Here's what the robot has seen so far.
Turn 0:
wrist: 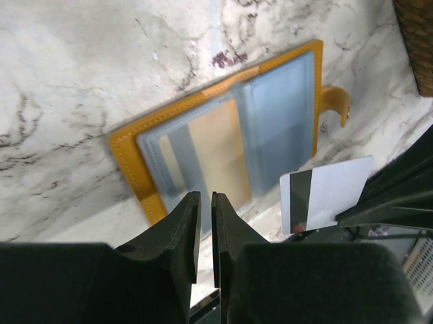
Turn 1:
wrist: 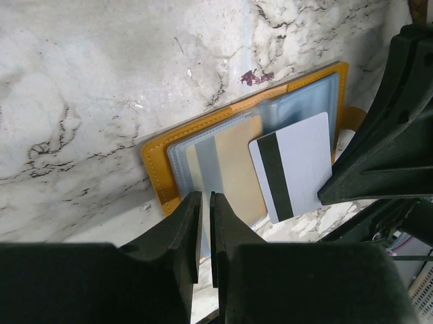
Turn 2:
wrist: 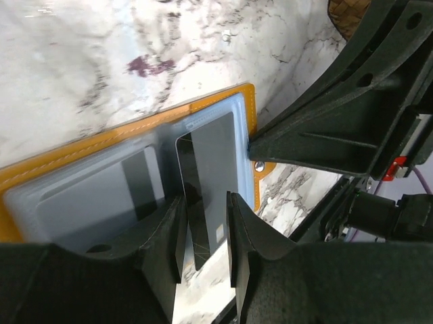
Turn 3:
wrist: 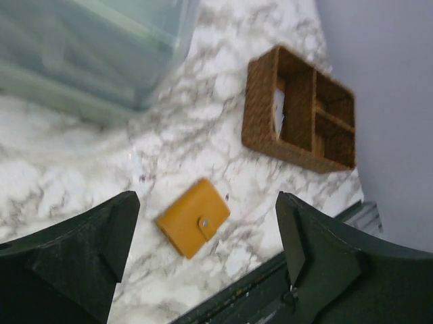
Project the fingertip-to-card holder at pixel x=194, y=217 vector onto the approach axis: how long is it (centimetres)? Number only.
11.2

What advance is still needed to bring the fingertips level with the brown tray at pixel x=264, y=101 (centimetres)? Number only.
30.3

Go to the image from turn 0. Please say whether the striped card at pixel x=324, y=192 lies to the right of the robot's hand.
Yes

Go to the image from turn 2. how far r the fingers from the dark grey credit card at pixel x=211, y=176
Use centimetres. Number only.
1.5

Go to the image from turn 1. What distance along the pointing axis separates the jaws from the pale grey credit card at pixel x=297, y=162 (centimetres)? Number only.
3.9

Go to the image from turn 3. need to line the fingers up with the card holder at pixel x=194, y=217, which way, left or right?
left

